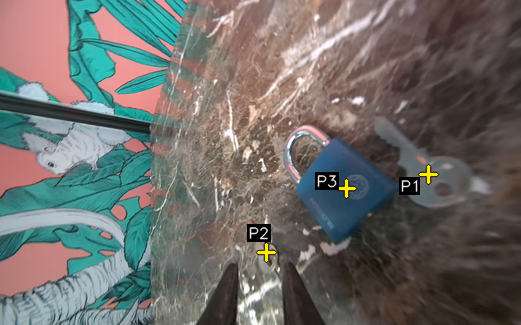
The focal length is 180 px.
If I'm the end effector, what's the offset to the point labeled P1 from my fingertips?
6.7cm right; 5.4cm up; 0.0cm forward

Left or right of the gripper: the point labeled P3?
right

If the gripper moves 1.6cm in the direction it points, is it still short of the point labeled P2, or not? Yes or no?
yes

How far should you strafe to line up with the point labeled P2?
0.7cm right

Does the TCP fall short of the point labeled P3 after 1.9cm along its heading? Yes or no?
no

